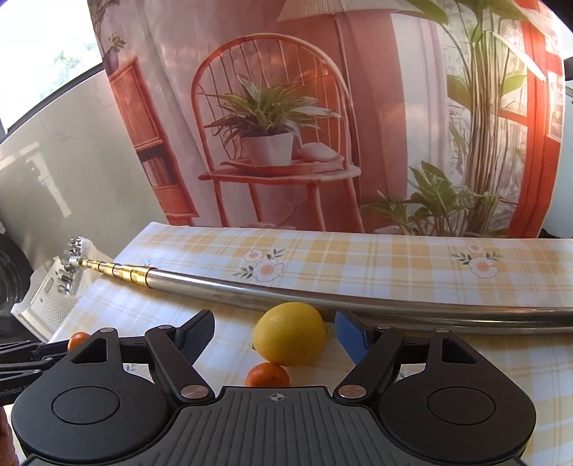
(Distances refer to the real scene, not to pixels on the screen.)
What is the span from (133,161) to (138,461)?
3.987 feet

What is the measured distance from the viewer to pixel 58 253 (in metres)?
1.064

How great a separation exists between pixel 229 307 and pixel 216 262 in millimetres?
91

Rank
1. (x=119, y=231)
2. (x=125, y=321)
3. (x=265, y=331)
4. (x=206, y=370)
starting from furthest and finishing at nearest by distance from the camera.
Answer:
(x=119, y=231) > (x=125, y=321) > (x=206, y=370) > (x=265, y=331)

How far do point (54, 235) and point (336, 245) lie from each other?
1386 millimetres

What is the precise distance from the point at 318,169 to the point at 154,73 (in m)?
0.529

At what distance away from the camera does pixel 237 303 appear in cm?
28.1

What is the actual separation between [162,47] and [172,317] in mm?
669

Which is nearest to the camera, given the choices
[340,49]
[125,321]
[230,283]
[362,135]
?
[230,283]

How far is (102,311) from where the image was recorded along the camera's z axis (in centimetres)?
33.7

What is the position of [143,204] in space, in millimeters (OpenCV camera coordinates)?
(-615, -217, 1133)

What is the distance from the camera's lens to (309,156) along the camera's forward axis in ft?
1.968

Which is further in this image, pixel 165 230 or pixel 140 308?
pixel 165 230

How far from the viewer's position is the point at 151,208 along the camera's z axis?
1.153 meters

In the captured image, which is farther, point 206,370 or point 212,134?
point 212,134

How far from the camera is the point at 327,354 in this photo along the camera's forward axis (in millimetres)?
225

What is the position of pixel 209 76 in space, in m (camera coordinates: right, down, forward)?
(-0.158, -0.421, 0.535)

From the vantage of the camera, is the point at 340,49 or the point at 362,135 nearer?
the point at 340,49

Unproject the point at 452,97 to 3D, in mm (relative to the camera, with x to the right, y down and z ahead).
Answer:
(341, -295, 367)

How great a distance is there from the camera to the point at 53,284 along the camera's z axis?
838 millimetres

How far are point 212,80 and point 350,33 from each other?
0.341 m

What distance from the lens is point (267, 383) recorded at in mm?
187

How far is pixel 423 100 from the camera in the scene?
1.320 ft
